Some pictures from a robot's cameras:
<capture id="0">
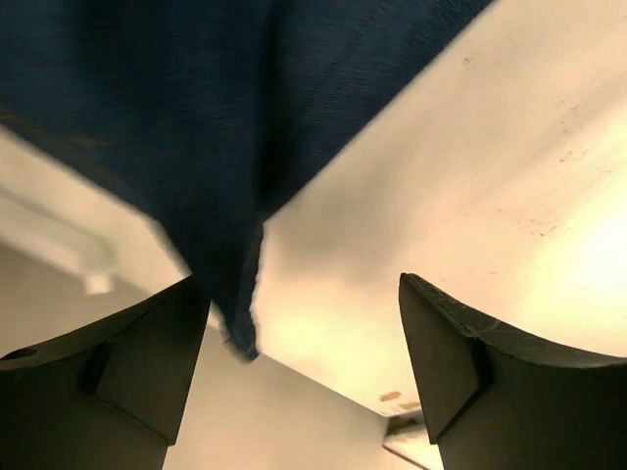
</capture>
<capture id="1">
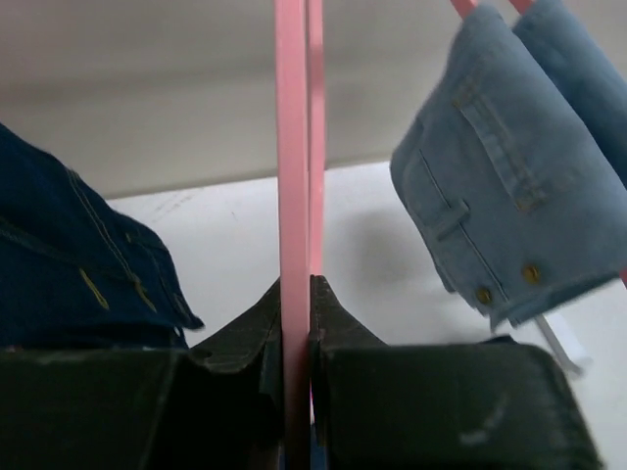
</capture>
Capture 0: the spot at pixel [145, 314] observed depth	101 millimetres
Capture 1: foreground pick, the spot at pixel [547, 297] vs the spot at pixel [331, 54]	the spot at pixel [547, 297]
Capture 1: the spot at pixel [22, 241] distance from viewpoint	216 millimetres
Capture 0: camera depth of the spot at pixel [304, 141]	147 millimetres
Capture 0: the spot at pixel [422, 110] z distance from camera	125 millimetres
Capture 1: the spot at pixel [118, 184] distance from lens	637 millimetres
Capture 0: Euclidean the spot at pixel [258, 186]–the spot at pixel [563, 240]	123 millimetres
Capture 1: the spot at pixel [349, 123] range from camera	636 millimetres
